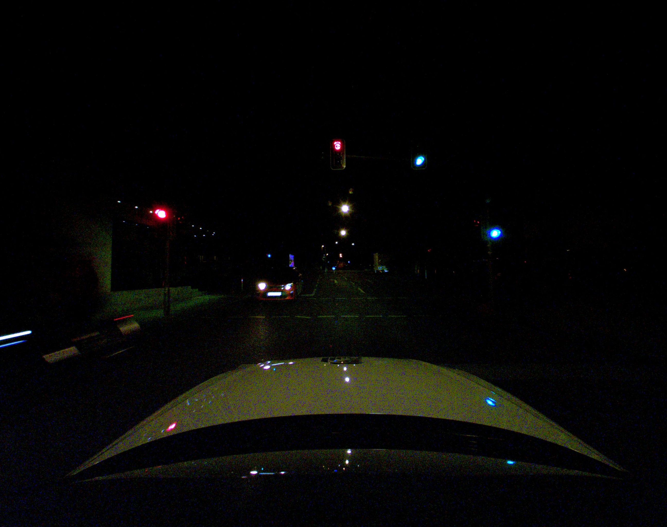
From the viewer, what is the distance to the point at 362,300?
10.6m

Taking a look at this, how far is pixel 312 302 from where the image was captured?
33.8ft

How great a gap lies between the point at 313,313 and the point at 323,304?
1.74 m

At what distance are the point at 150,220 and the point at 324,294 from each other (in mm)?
7964

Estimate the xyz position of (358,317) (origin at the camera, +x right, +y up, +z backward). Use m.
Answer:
(0.58, -1.57, -7.23)

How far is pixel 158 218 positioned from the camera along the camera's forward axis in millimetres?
8674

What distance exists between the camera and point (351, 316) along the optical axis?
7.32m

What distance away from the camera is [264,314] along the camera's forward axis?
776 cm

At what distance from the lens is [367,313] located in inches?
303

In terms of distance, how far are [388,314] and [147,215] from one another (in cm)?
837

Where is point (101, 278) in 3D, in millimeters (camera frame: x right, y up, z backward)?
(-3444, -234, -3625)

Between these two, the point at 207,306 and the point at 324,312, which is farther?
the point at 207,306

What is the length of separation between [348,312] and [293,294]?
10.8 feet

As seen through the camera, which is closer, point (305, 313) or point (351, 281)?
point (305, 313)

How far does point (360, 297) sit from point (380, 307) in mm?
2714

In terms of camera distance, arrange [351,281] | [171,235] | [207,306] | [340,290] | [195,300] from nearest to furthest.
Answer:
[171,235]
[207,306]
[195,300]
[340,290]
[351,281]

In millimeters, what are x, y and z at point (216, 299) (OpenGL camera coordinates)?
(-5290, -1608, -10881)

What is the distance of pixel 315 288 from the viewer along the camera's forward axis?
1634 centimetres

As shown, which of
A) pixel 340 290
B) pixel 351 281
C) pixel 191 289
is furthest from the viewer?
pixel 351 281

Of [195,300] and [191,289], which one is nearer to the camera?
[195,300]

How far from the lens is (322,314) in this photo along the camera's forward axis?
7.61 m

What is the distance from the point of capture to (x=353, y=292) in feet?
44.8

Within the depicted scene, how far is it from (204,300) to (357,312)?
675cm
